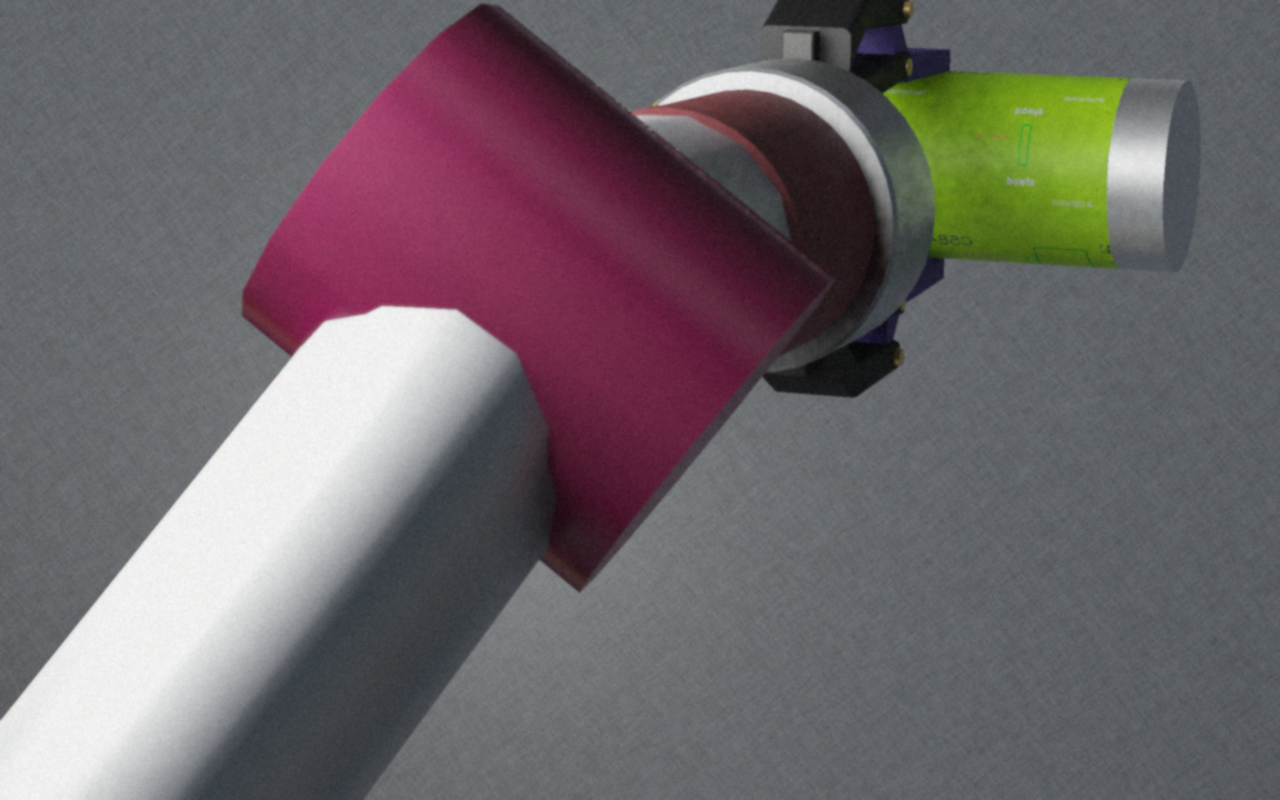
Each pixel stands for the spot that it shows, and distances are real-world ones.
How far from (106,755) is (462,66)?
149mm

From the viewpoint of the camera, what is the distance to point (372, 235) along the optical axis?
0.588 meters

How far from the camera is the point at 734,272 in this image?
1.944 feet

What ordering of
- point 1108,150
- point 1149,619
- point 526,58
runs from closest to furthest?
point 526,58, point 1108,150, point 1149,619

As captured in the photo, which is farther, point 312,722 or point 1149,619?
point 1149,619

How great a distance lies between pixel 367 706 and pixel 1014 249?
340mm

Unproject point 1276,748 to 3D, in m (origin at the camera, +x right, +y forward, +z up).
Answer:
(0.370, 1.802, -0.203)

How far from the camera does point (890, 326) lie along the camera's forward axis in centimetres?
83.2

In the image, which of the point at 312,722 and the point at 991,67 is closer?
the point at 312,722

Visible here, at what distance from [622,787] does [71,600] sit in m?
0.340

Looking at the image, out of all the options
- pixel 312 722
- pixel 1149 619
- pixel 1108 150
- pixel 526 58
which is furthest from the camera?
pixel 1149 619

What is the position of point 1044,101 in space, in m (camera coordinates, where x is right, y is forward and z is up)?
(0.110, 0.844, 0.081)

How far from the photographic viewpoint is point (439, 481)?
22.65 inches

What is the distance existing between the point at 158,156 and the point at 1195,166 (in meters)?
1.062

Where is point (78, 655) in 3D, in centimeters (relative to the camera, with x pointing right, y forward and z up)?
(-10.2, 56.2, -4.6)

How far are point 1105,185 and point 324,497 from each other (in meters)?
0.330

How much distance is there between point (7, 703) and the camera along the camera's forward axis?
5.922 feet

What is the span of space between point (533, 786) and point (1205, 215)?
1.699 feet

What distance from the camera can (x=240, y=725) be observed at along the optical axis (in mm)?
551

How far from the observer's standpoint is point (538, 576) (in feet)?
5.941

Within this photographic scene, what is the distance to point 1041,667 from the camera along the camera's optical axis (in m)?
1.806

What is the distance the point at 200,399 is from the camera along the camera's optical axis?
182.0 cm

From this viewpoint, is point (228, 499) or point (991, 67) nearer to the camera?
point (228, 499)
